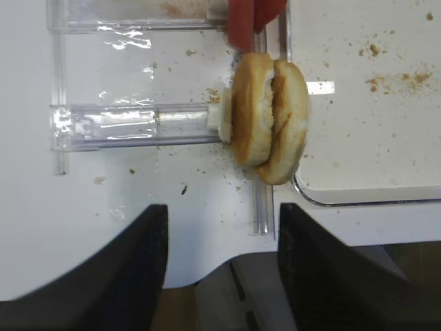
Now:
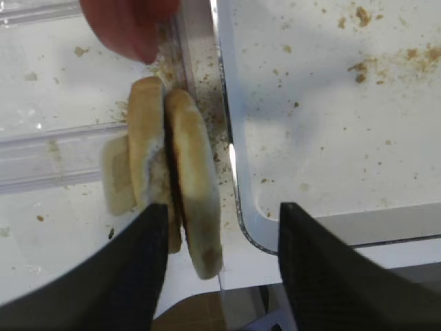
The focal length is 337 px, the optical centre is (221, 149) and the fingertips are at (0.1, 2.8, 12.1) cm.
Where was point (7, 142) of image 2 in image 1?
[124, 108]
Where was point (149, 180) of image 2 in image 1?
[265, 94]
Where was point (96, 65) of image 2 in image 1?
[198, 63]
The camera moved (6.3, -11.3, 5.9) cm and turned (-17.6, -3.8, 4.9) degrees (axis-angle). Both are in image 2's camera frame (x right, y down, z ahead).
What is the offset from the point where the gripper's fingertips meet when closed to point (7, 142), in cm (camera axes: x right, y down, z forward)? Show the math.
Match in image 1: (124, 108)
Lens distortion: small
Corrected for the turn = (124, 108) rotated by (17.6, 3.8, -4.9) degrees = (133, 6)
Shift in y = 6 - 142 = -136 px
Pixels from centre = 6 - 149 = -143 px
Depth = (focal length × move down - pixels from centre × move ahead) / shift = (337 × (-11.3) - (-143) × 5.9) / (-136) = (-3808.1 - (-843.7)) / (-136) = -2964.4 / (-136) = 21.8 cm
Right of the camera ≈ -13.7 cm
Down from the camera ≈ -0.4 cm
From the fingertips = (right, down, depth) - fingertips = (-13.7, -0.4, 21.8) - (0.1, 2.8, 12.1) = (-13.8, -3.2, 9.7) cm
If I closed now, would that point be between the fingertips? no
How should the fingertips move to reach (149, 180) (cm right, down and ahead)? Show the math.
Match in image 1: (265, 94)
Lens distortion: small
Corrected for the turn = (265, 94) rotated by (17.6, 3.8, -4.9) degrees = (284, -28)
Shift in y = -28 - 180 = -208 px
Pixels from centre = -28 - 149 = -177 px
Depth = (focal length × move down - pixels from centre × move ahead) / shift = (337 × (-11.3) - (-177) × 5.9) / (-208) = (-3808.1 - (-1044.3)) / (-208) = -2763.8 / (-208) = 13.3 cm
Right of the camera = (x - centre x) × depth / focal length = (149 - 221) × 13.3 / 337 = -2.8 cm
Down from the camera = (y - centre y) × depth / focal length = (180 - 149) × 13.3 / 337 = 1.2 cm
From the fingertips = (right, down, depth) - fingertips = (-2.8, 1.2, 13.3) - (0.1, 2.8, 12.1) = (-2.9, -1.6, 1.2) cm
If I closed now, would that point be between the fingertips? no
